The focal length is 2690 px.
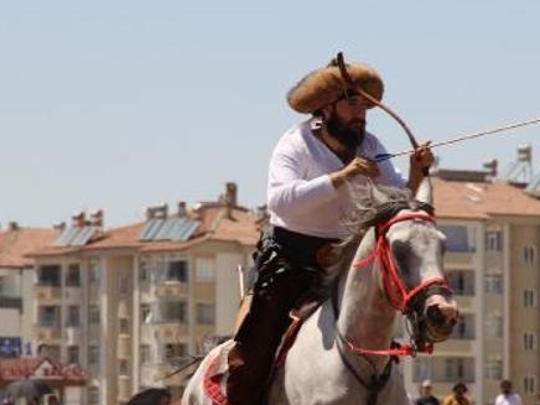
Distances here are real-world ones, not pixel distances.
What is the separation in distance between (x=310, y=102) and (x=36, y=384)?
34.1 m

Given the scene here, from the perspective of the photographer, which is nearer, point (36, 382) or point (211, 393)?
point (211, 393)

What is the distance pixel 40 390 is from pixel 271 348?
1301 inches

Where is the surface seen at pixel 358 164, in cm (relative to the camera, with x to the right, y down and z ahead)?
(52, -23, 1579)

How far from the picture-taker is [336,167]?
16.5m

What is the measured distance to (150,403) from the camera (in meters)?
29.7

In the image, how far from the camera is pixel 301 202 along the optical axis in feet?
52.7

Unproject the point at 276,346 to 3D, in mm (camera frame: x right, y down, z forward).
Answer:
(42, 881, 16516)

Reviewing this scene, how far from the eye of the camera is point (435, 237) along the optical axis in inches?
593

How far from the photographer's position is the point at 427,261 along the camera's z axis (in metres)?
15.0

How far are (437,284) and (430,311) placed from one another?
0.21 m

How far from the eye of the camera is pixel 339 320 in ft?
51.7

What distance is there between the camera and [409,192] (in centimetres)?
1559

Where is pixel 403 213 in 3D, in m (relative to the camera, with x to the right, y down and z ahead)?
(0.76, 0.06, 15.28)

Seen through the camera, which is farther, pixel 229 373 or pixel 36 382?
pixel 36 382

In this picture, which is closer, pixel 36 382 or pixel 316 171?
pixel 316 171

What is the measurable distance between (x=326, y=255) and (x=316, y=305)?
0.31 metres

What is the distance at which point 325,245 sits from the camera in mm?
16529

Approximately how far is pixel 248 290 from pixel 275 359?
88cm

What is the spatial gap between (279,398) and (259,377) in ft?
0.70

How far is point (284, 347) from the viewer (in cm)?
1642
